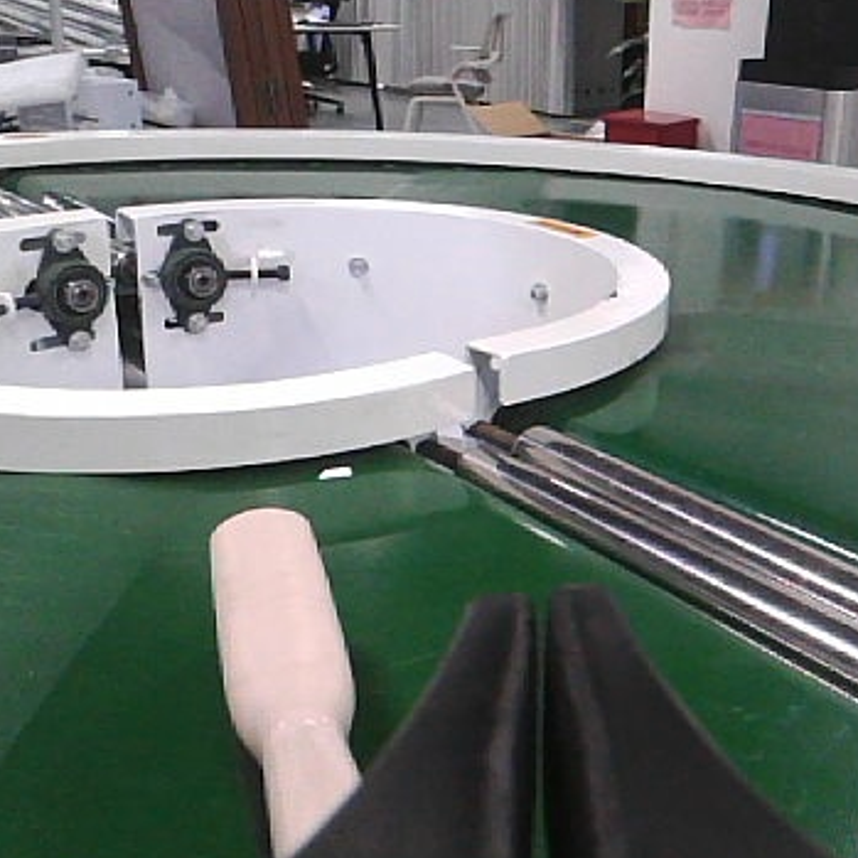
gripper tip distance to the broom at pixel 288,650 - 26.8 cm
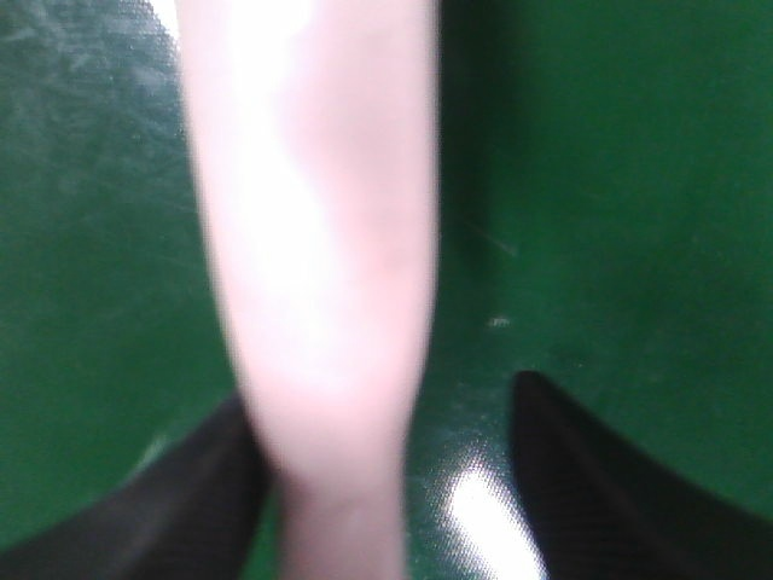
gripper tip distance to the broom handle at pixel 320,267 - 3.9 cm
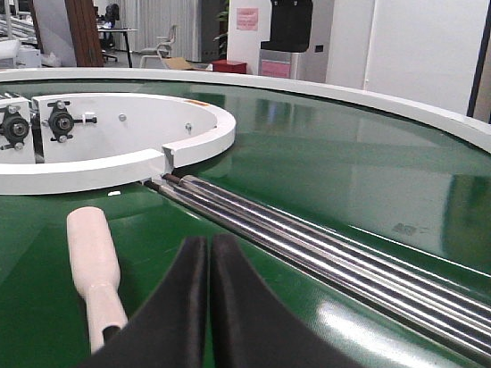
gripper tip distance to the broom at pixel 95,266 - 25.7 cm
